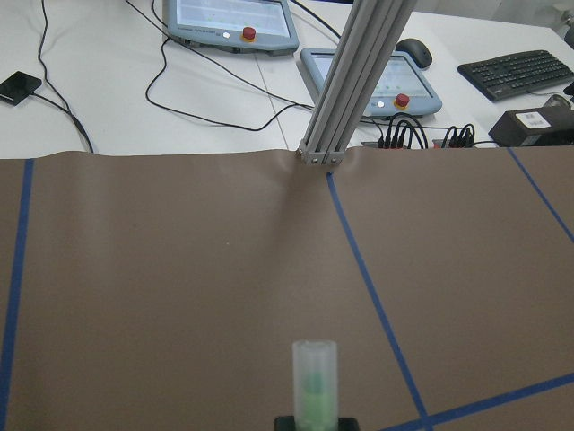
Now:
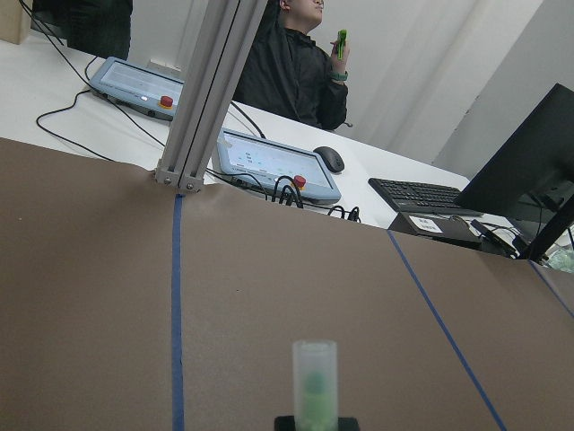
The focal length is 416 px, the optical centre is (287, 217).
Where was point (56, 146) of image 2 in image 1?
[181, 126]
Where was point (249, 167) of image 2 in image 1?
hidden
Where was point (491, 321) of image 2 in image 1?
out of view
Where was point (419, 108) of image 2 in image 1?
out of view
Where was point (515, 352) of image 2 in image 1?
out of view
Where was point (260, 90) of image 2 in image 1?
out of view
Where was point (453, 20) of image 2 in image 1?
out of view
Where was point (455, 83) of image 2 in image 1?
out of view
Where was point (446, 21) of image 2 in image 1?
out of view
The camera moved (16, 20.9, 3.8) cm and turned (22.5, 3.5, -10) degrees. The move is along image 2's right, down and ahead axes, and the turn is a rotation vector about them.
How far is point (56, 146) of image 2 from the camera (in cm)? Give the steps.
Same point in image 1: (181, 126)
Lens distortion: small
With the camera's turn undone = (181, 126) rotated by (-22.5, -3.5, 10) degrees = (158, 271)
Disparity in y = 271 - 146 = 125 px
Pixels from centre = 271 - 217 = 54 px
Depth = (focal length * move down - pixels from centre * move ahead) / disparity = (416 * 20.9 - 54 * 3.8) / 125 = (8694.4 - 205.2) / 125 = 8489.2 / 125 = 67.9 cm
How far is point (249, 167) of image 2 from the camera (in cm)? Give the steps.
Same point in image 1: hidden, so can't triangulate
Depth by eye ~ 81.1 cm
